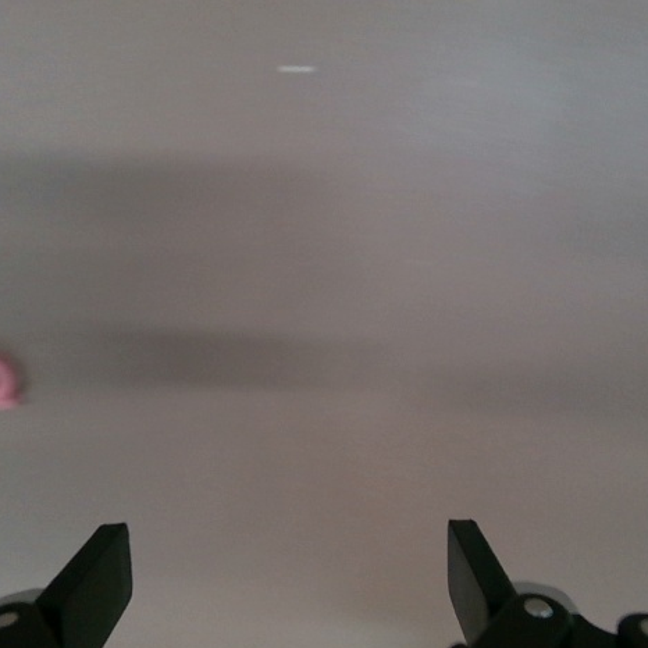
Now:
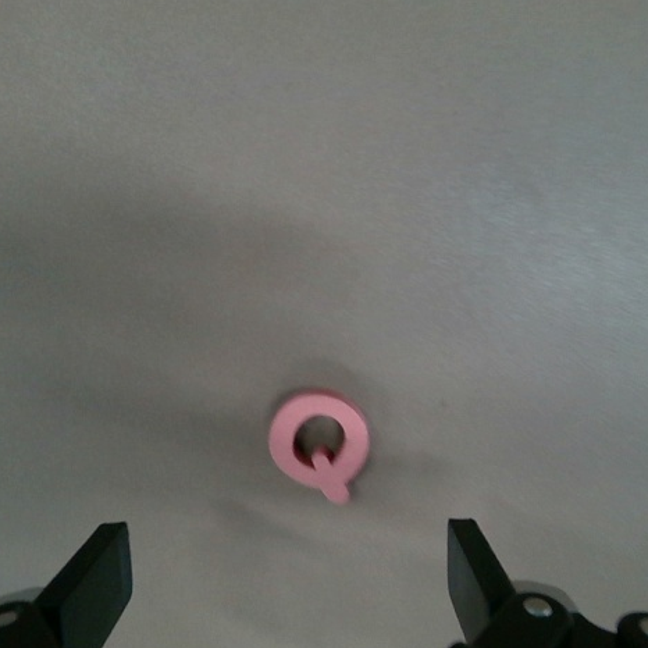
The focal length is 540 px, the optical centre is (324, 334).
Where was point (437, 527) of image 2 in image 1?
[66, 405]
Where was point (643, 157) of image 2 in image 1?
[58, 166]
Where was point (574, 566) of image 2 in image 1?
[150, 402]
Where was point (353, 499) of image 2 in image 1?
[15, 405]
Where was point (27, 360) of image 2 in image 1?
out of view
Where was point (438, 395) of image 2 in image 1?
[25, 335]
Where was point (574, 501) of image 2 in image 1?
[129, 367]
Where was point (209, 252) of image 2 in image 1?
out of view
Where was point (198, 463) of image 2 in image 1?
out of view
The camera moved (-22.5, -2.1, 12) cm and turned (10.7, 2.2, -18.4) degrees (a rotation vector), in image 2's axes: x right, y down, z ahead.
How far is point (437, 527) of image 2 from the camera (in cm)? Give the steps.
Match in image 1: (66, 405)
Lens distortion: small
Without the rotation = (66, 405) rotated by (-10.7, -2.2, 18.4) degrees = (6, 417)
Disparity in x = 6 - 437 = -431 px
Pixels from centre = 6 - 324 = -318 px
Depth = (focal length · move right - pixels from centre · move ahead) / disparity = (540 · (-22.5) - (-318) · 12) / (-431) = (-12150 - (-3816)) / (-431) = -8334 / (-431) = 19.3 cm
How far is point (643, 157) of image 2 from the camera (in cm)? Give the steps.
Match in image 1: (58, 166)
Lens distortion: small
Without the rotation = (58, 166) rotated by (-10.7, -2.2, 18.4) degrees = (96, 193)
Disparity in x = 96 - 643 = -547 px
Pixels from centre = 96 - 324 = -228 px
Depth = (focal length · move right - pixels from centre · move ahead) / disparity = (540 · (-22.5) - (-228) · 12) / (-547) = (-12150 - (-2736)) / (-547) = -9414 / (-547) = 17.2 cm
